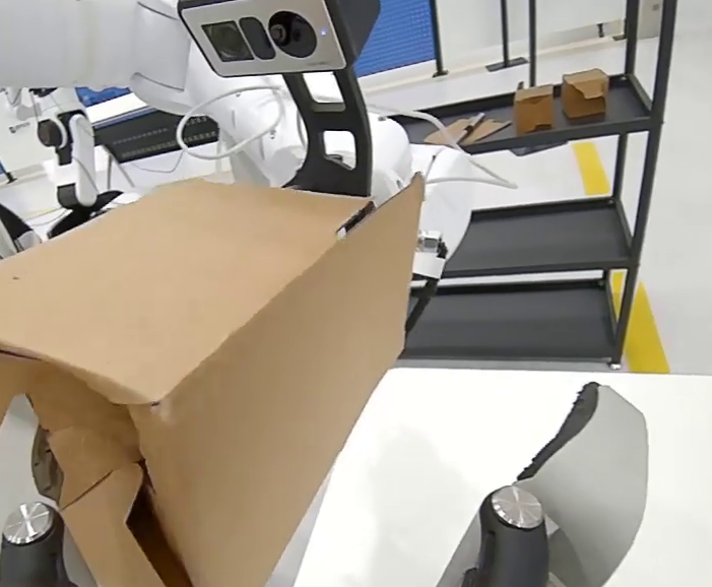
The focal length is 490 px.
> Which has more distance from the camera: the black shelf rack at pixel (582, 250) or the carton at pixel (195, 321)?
the black shelf rack
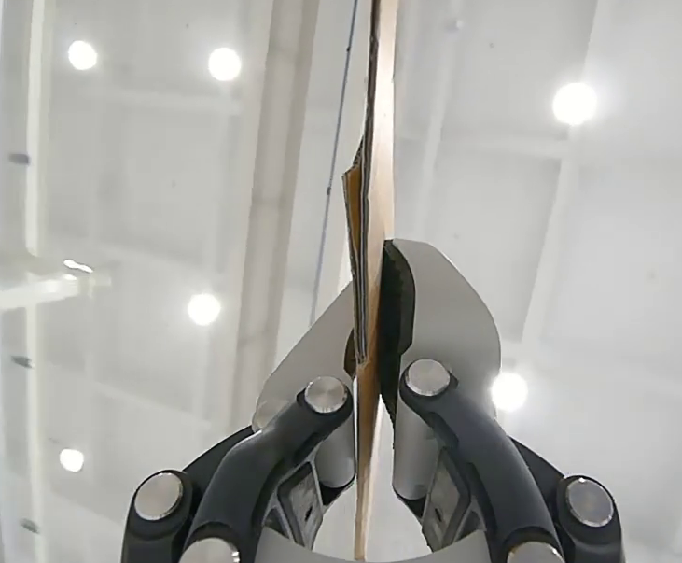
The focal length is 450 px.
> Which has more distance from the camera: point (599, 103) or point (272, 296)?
point (272, 296)
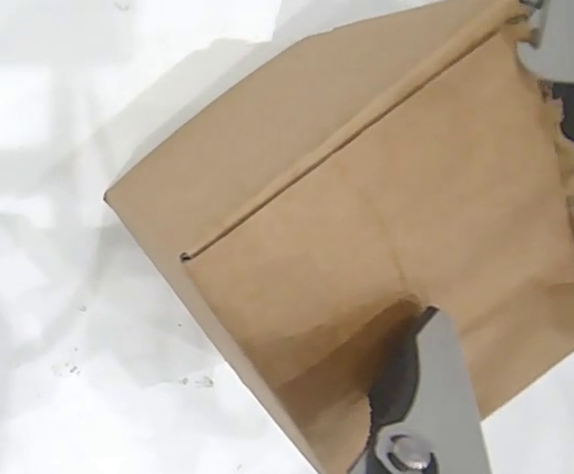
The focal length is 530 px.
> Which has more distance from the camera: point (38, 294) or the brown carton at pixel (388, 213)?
point (38, 294)
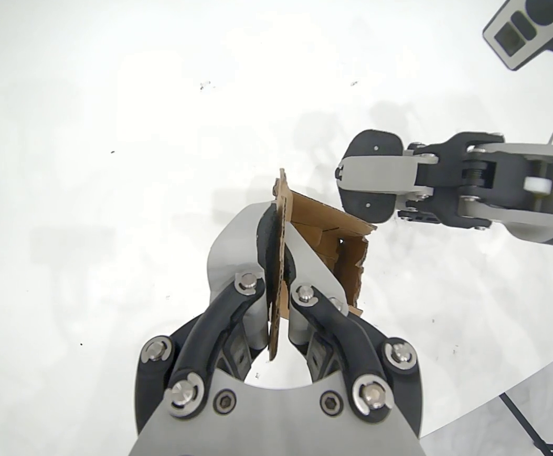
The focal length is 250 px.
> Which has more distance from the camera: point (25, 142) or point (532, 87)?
point (532, 87)
